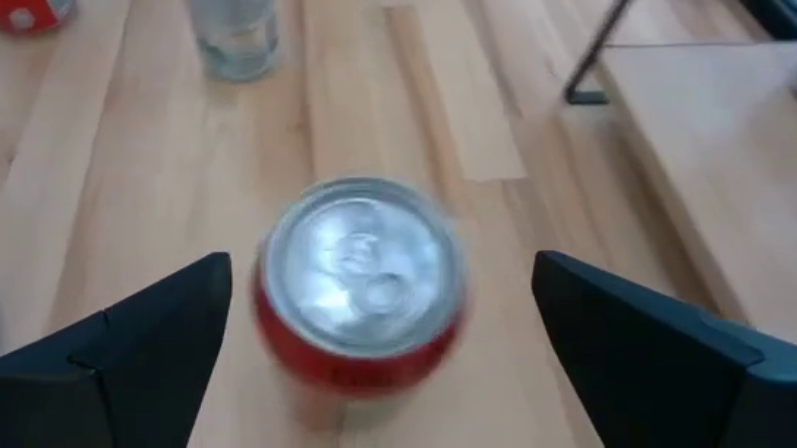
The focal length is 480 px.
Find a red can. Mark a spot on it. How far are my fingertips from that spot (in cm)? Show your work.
Where the fingertips would meet: at (389, 268), depth ≈ 10.9 cm
Red can: at (359, 286), depth ≈ 12.7 cm
Forward = object depth − fingertip depth = 12.7 − 10.9 = 1.8 cm
Right of the fingertips ≈ -0.6 cm
Down from the fingertips ≈ 0.8 cm
Straight-line distance = √(forward² + right² + down²) = √(1.8² + (-0.6)² + 0.8²) = 2.1 cm
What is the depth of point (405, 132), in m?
0.318
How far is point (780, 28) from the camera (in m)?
0.388
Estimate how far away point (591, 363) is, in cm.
8.7
